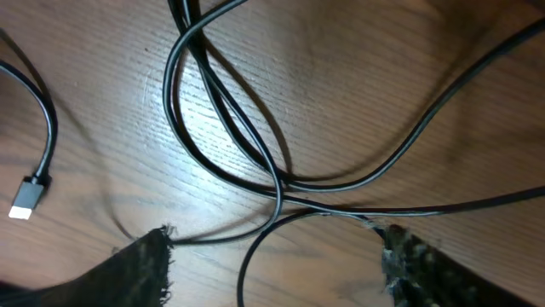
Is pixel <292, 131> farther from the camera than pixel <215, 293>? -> no
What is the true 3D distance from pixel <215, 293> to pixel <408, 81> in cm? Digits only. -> 25.1
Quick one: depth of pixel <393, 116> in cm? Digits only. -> 16.3
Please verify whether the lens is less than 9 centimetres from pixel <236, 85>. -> no
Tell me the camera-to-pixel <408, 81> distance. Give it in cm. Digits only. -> 15.2
